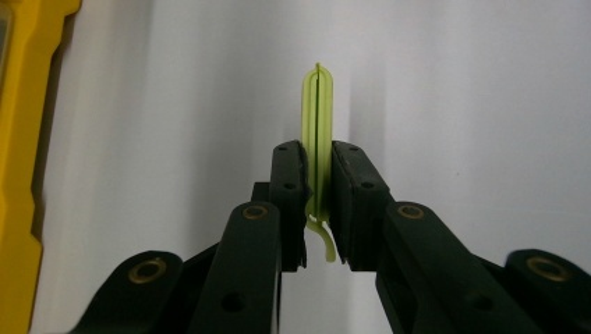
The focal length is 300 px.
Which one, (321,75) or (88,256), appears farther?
(88,256)

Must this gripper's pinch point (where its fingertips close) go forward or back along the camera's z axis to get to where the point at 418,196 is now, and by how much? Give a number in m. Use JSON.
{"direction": "forward", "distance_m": 0.029}

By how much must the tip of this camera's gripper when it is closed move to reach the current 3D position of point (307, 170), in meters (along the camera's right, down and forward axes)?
(-0.006, -0.001, -0.020)

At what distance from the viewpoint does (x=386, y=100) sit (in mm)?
146

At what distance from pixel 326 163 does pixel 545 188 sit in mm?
107

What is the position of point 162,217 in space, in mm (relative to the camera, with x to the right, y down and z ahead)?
(-72, 27, 162)

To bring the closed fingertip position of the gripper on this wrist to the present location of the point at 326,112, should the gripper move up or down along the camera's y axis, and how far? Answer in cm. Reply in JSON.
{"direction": "up", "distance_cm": 1.9}

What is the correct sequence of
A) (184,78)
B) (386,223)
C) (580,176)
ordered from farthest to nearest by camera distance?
(184,78) > (580,176) > (386,223)

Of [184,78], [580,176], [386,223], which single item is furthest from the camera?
[184,78]

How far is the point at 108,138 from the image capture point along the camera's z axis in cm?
17.2

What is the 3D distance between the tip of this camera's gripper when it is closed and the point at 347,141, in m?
0.042

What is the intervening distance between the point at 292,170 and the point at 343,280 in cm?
8.1

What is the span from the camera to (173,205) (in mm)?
162

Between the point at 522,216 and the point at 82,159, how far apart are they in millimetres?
228

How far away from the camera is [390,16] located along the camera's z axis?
148 mm

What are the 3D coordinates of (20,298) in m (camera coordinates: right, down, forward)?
(-0.150, 0.072, 0.164)

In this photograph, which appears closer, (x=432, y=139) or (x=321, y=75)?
(x=321, y=75)

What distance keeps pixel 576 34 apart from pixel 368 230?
0.141 metres

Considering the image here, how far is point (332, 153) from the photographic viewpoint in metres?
0.095

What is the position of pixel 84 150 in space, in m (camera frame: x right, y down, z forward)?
(-0.122, -0.009, 0.174)

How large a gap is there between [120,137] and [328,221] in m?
0.136

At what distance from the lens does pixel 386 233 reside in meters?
0.072

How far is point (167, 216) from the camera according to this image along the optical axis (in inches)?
6.37

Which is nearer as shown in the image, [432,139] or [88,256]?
[432,139]

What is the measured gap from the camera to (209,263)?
0.227 feet

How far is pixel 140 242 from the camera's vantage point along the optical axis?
164mm

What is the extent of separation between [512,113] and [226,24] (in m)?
0.148
